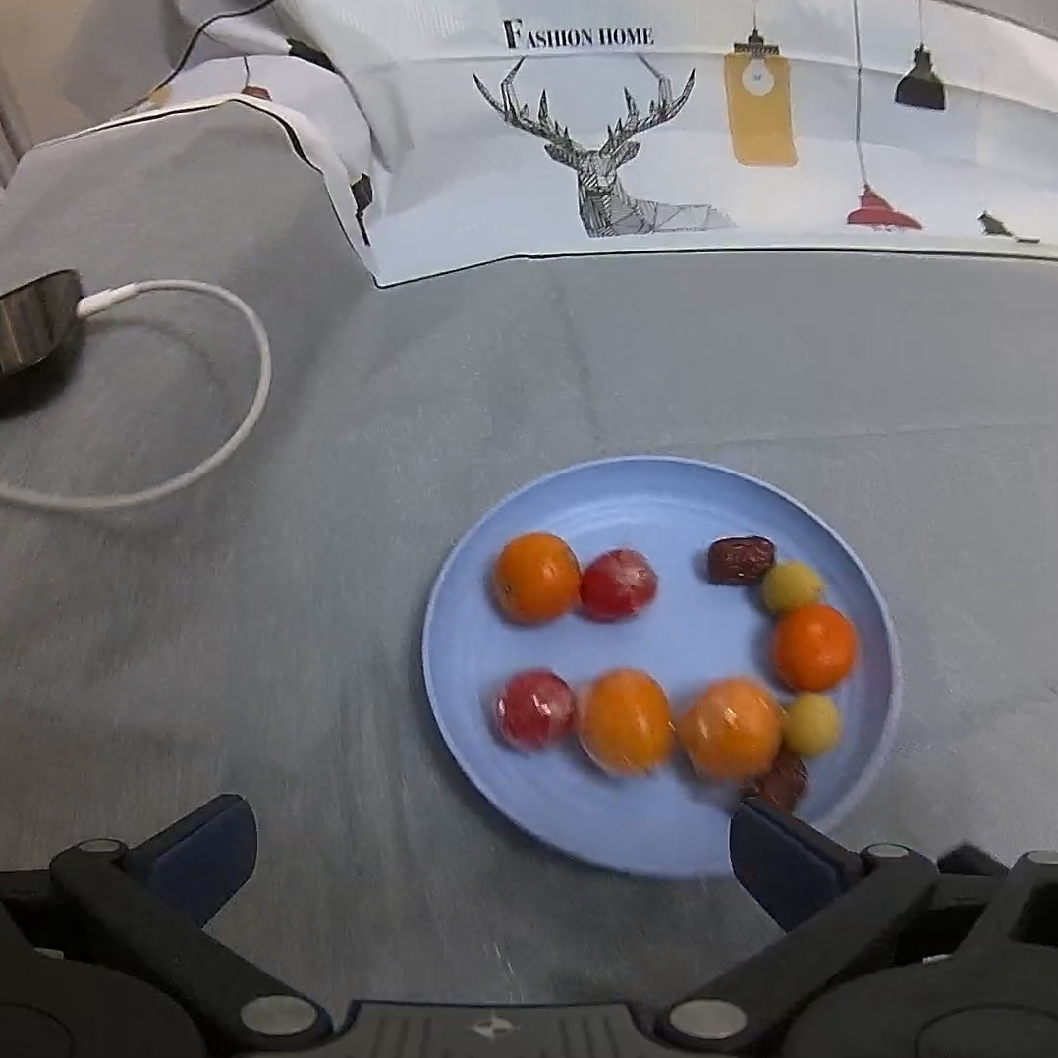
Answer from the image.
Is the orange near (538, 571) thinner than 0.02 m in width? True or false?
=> false
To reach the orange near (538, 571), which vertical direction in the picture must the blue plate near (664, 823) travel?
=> up
